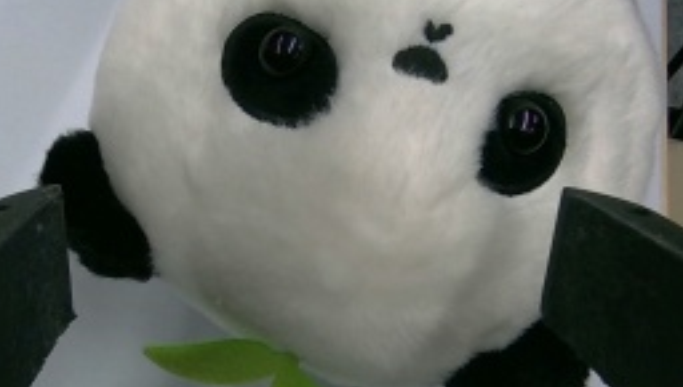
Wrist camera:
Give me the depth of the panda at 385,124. 10.3 centimetres
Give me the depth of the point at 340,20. 10.9 centimetres
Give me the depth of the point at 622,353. 8.7 centimetres
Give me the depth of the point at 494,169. 11.5 centimetres
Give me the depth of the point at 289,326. 12.1 centimetres
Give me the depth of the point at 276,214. 11.0 centimetres
